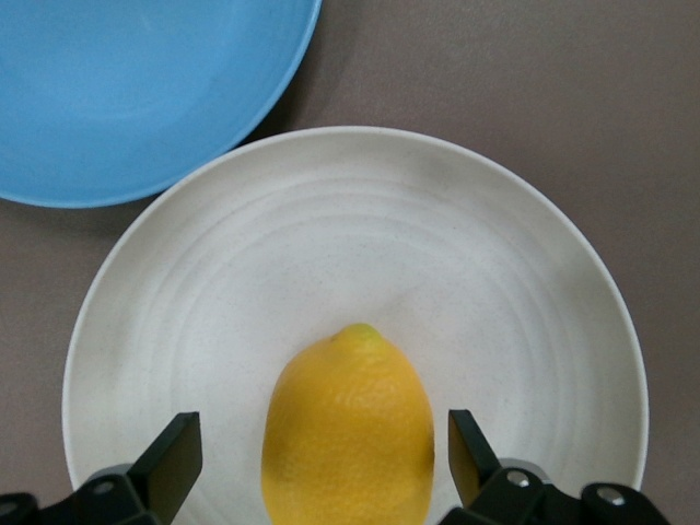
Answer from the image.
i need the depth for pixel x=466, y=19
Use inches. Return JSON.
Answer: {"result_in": 7.1}
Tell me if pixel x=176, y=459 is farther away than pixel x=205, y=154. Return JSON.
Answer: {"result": false}
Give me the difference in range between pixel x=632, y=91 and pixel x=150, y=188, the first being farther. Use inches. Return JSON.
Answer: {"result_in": 1.1}
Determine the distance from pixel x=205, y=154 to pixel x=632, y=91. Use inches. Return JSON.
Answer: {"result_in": 7.1}
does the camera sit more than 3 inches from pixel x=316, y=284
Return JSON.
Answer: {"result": true}
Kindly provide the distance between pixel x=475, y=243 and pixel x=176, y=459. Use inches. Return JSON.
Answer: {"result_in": 5.2}
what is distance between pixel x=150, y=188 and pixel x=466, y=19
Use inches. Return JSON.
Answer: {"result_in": 5.8}
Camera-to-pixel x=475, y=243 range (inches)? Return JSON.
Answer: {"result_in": 6.8}
